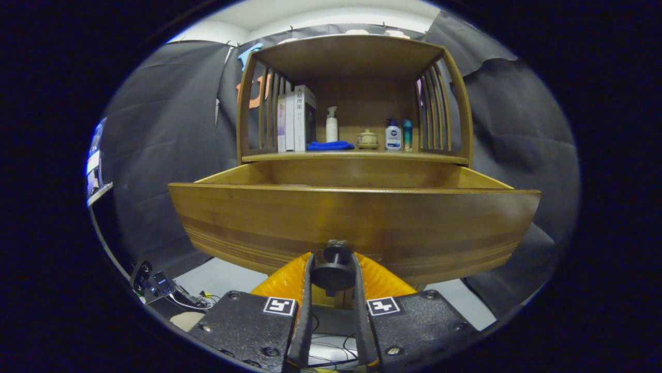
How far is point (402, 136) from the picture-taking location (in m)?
0.595

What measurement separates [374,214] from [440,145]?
1.411 ft

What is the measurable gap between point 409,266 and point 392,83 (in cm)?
72.1

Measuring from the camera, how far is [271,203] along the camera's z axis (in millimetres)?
152

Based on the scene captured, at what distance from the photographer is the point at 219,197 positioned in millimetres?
160

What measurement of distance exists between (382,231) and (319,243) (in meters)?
0.064

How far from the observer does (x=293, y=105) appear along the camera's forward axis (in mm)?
478

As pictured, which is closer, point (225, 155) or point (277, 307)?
point (277, 307)

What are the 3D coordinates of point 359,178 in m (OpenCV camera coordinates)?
(0.058, -0.028, 0.413)

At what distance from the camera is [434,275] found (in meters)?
0.163

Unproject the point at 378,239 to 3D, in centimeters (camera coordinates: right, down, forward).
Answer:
(4.2, 5.6, 15.1)

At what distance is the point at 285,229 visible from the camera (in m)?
0.160

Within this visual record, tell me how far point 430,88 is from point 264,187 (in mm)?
598

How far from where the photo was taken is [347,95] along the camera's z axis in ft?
1.888

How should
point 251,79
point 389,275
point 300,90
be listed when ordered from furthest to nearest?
point 300,90 > point 251,79 > point 389,275

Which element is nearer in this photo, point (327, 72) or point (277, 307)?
point (277, 307)

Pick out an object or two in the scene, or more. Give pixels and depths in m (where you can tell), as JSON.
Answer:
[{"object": "desk", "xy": [357, 156], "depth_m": 0.317}, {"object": "small lidded pot", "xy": [367, 139], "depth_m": 0.562}, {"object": "white pump bottle", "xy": [331, 124], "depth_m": 0.585}, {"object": "blue cloth", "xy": [330, 146], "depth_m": 0.513}, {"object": "knob", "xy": [332, 272], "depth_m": 0.108}, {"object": "cabinet", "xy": [354, 57]}]

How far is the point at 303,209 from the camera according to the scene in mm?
150
